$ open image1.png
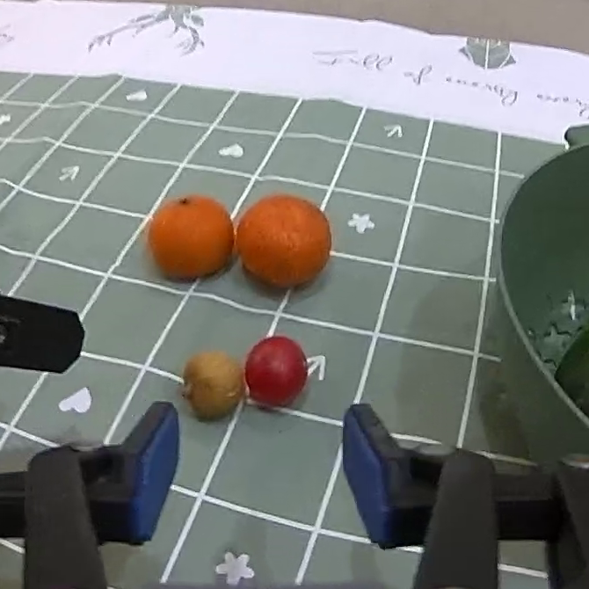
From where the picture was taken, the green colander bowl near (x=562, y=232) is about 27.6cm away.
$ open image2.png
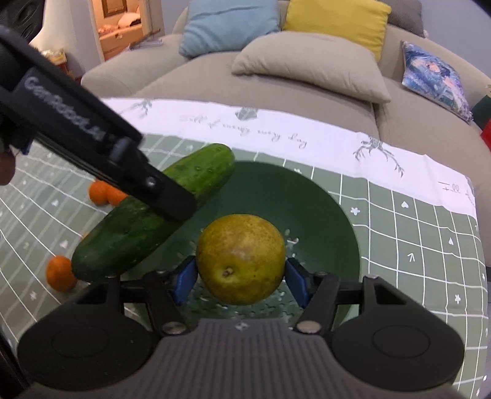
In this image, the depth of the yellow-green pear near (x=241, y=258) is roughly 11.3cm.
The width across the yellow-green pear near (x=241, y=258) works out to 4.9cm.
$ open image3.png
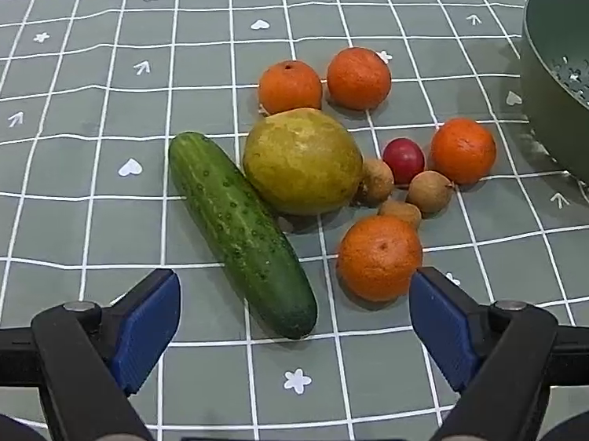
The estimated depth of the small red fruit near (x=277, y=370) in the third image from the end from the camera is 26.6cm.
